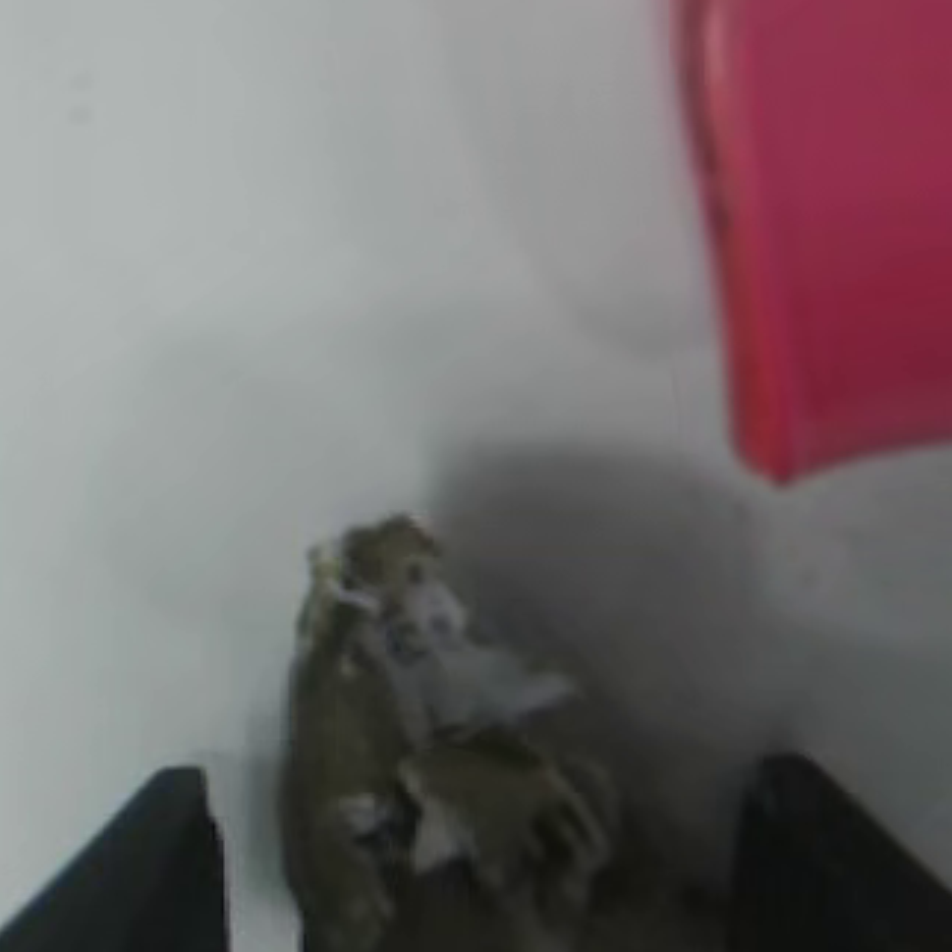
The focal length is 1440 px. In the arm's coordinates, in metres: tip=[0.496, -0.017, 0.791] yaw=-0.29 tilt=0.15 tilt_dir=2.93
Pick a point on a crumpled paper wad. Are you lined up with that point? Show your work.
Crumpled paper wad: at (467, 856)
Going straight down, the gripper lands at: (471, 804)
Error right in the image ≈ 0.002 m
Error up in the image ≈ 0.008 m (measured parallel to the ground, though from here the point appears below the landing spot)
Image right, in the arm's axes = (cos(yaw), sin(yaw)) = (cos(-0.29), sin(-0.29)) = (0.958, -0.286)
Image up, in the arm's axes = (-sin(yaw), cos(yaw)) = (0.286, 0.958)
Move = error right × image right + error up × image up = 0.002 × (0.958, -0.286) + 0.008 × (0.286, 0.958) = (0.004, 0.007) m
Goal = tip + move = (0.496, -0.017) + (0.004, 0.007) = (0.500, -0.010) m
Length of the move = √(0.004² + 0.007²) = 0.008 m
Lined up (within 0.02 m)? 0.008 < 0.02, so yes
